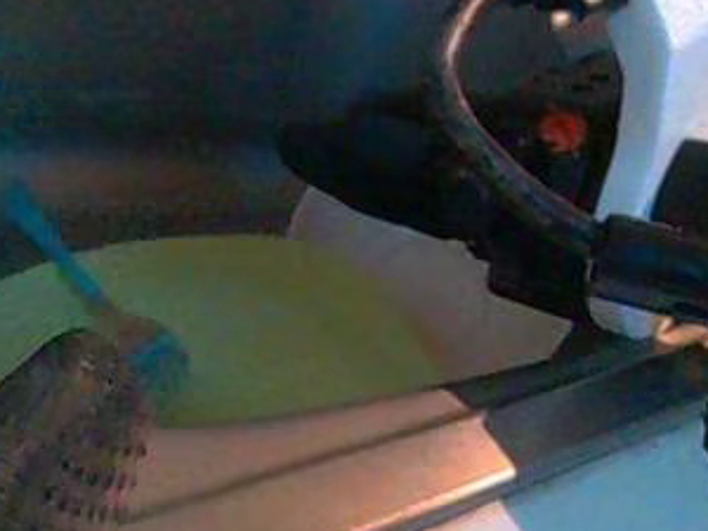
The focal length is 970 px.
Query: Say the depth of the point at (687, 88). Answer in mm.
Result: 209 millimetres.
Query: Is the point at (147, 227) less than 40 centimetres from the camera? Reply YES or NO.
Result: NO.
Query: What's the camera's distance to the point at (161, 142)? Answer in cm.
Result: 52.5 centimetres.
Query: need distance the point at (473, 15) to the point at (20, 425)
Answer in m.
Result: 0.128 metres.
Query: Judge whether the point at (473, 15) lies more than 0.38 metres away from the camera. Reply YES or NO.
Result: NO.
